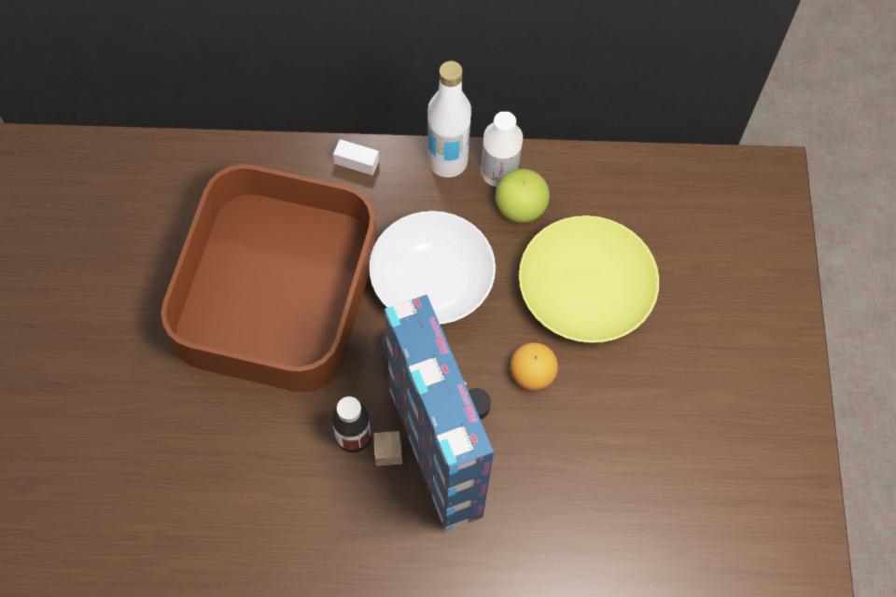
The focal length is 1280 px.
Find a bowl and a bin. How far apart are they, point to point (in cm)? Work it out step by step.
Bowl: at (433, 264), depth ≈ 182.9 cm
Bin: at (271, 278), depth ≈ 181.6 cm
Gap across the image ≈ 23.2 cm
Depth gap = 182.9 − 181.6 = 1.3 cm
Distance = √(gap across the image² + depth gap²) = √(23.2² + 1.3²) = 23.2 cm
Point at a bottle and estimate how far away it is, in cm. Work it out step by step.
Location: (500, 148)
Opposite edges: (482, 147), (520, 150)
Apparent span = √((520 − 482)² + (150 − 147)²) = 38 px
Actual span ≈ 5.3 cm
Depth = focal length × actual span / apparent span = 1280 × 5.3 / 38 = 178.5 cm
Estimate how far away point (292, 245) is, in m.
1.84
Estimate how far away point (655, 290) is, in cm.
176.8
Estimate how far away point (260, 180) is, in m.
1.83
